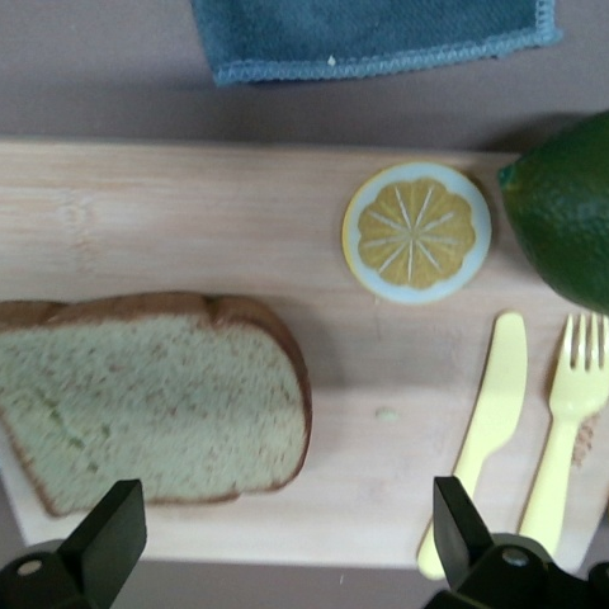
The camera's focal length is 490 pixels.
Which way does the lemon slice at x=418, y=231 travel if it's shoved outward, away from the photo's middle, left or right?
right

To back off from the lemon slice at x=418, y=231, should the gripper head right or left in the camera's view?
left

